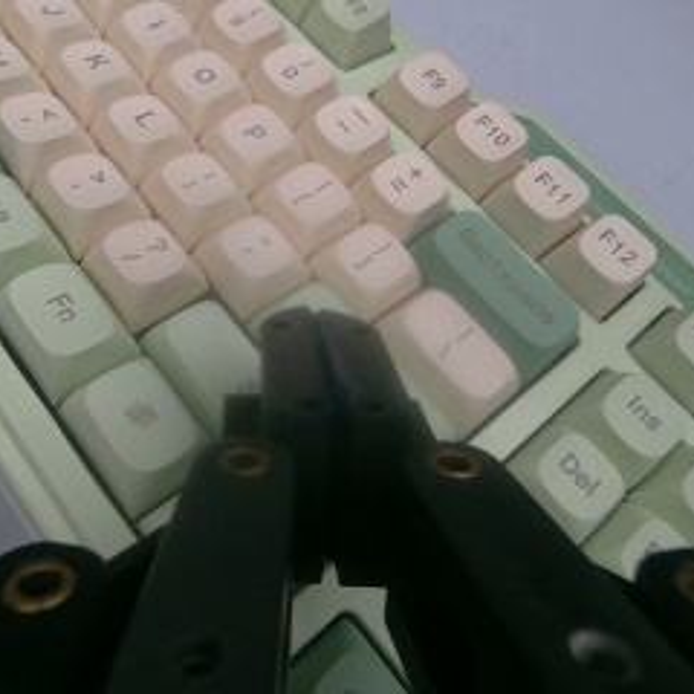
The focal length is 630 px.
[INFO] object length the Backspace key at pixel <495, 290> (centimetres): 3.5
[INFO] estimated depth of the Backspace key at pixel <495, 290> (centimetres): 12.5
